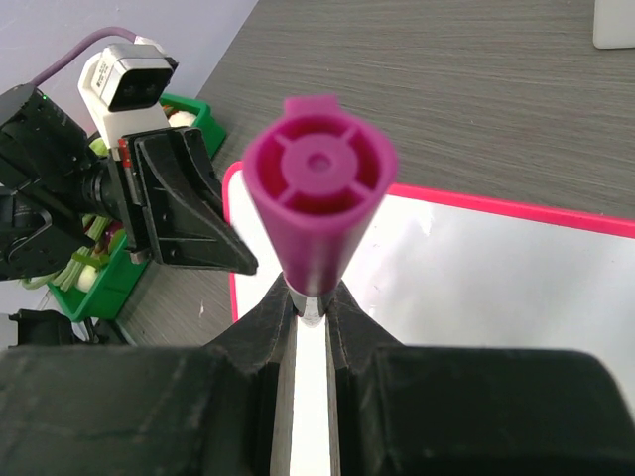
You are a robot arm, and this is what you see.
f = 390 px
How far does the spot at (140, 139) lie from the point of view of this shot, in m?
0.266 metres

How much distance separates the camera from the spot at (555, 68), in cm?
36.8 centimetres

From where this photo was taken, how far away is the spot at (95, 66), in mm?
253 millimetres

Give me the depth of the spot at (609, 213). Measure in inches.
11.9 inches

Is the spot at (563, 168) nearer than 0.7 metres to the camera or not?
Yes

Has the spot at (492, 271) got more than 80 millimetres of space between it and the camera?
Yes

